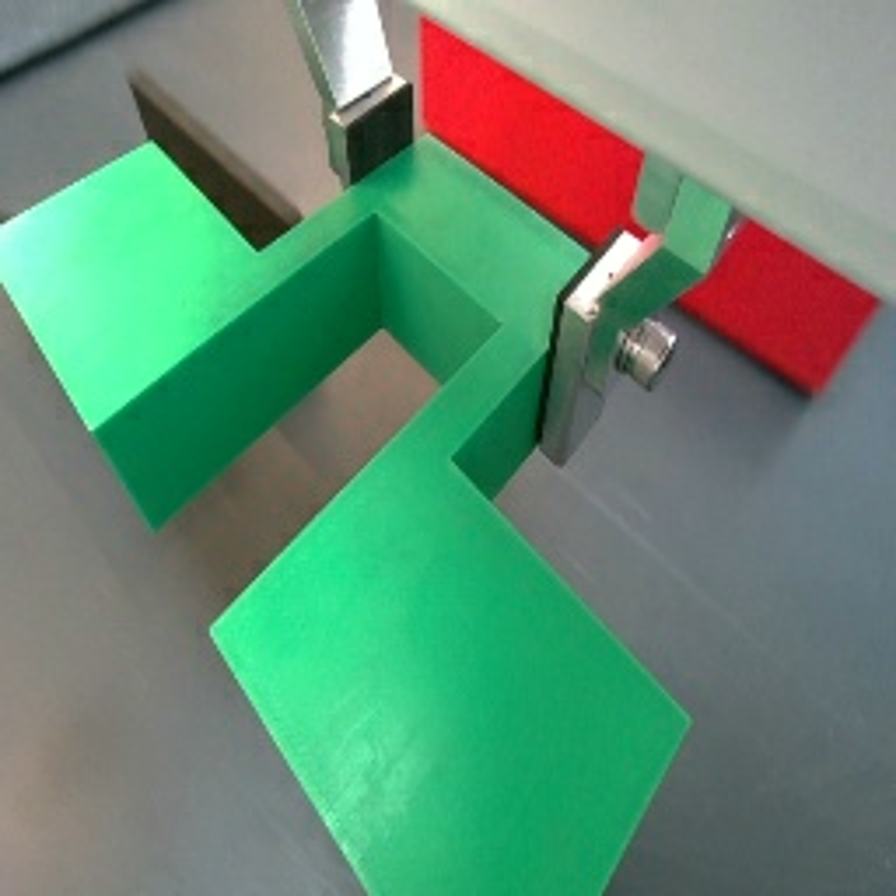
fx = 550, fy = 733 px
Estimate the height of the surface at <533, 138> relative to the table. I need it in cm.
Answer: 3.0
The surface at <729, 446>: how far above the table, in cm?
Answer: 0.0
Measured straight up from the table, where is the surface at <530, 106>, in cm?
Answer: 4.0
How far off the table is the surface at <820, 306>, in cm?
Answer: 3.5
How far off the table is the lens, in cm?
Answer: 18.5
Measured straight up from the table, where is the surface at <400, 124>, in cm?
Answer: 9.8
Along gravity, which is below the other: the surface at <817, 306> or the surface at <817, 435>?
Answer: surface at <817, 435>
